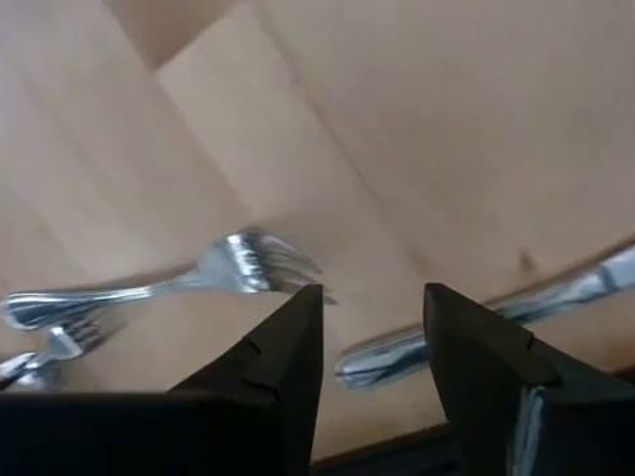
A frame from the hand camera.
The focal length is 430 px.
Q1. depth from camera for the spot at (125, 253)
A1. Approx. 19.9 centimeters

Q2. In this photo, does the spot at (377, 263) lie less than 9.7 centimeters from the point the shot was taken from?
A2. Nope

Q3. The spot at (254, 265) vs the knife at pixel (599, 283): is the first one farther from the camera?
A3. Yep

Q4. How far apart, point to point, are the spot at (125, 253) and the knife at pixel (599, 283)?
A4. Approx. 19.7 centimeters

